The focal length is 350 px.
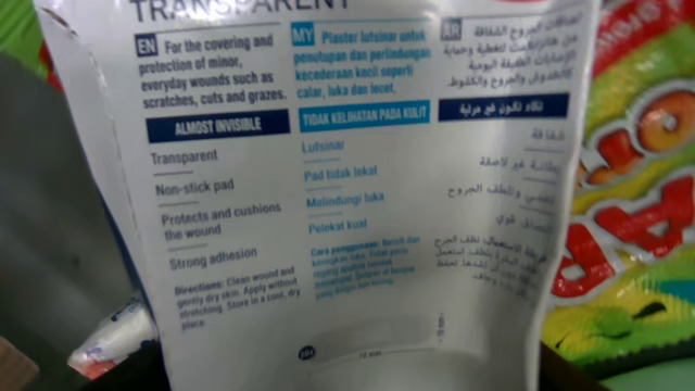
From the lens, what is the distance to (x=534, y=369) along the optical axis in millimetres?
63

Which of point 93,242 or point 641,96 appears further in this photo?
point 93,242

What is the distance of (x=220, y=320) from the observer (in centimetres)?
6.7

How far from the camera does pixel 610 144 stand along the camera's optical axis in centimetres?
9.3

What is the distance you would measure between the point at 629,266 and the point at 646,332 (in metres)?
0.02

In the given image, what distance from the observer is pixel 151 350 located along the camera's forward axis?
0.07 meters

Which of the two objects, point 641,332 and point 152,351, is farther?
point 641,332

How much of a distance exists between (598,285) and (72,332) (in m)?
0.17

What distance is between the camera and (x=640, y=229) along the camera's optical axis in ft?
0.32

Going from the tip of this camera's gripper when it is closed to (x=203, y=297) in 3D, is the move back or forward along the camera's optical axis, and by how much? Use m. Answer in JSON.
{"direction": "back", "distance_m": 0.029}

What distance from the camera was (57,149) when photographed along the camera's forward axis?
10.7cm

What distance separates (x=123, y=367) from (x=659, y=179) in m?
0.13

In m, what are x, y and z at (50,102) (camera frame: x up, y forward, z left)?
(0.028, 0.104, 0.089)

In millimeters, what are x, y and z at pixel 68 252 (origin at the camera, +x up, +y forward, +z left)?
(-18, 114, 91)

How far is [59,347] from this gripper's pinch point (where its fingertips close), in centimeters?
9.6

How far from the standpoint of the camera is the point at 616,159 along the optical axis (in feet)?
0.31

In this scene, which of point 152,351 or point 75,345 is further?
point 75,345

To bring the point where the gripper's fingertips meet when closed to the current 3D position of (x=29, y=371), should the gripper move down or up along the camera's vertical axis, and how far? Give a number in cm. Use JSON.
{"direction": "down", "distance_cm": 1.9}

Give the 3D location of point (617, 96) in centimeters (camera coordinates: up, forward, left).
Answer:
(2.6, 9.1, -7.0)

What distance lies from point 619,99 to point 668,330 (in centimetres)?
6.9

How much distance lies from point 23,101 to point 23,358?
0.254ft

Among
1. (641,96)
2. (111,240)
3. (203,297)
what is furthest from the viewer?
(111,240)

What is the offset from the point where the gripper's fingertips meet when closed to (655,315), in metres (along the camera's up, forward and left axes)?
(-0.001, 0.006, -0.090)

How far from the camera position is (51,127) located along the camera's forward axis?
4.14 inches

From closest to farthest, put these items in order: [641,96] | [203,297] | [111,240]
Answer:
[203,297] → [641,96] → [111,240]

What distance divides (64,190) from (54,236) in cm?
1.6

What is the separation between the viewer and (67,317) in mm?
116
